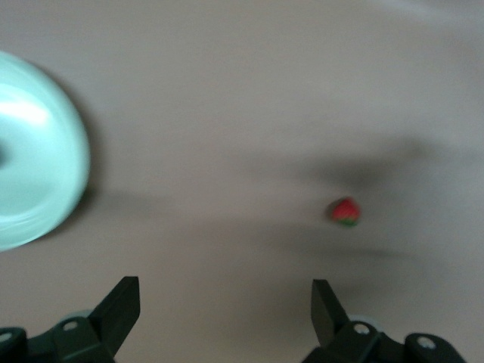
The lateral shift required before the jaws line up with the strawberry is 5 inches right.
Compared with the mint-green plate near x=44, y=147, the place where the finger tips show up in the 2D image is lower.
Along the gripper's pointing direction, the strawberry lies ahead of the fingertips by 8 inches.
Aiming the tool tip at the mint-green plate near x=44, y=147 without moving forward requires 8 inches left and 3 inches up.
